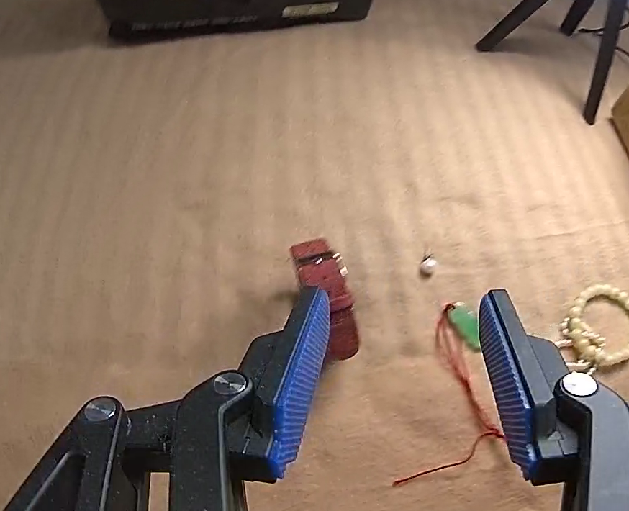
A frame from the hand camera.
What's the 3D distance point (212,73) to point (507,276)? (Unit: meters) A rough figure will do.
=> 0.26 metres
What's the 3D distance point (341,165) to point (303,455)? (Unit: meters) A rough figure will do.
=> 0.18 metres
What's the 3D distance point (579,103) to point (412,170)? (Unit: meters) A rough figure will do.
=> 0.19 metres
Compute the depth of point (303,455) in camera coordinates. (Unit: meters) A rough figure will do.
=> 0.21 metres
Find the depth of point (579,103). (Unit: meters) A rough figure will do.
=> 0.33 metres
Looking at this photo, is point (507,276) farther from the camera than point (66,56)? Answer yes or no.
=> no
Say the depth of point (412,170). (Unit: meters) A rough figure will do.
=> 0.29 metres
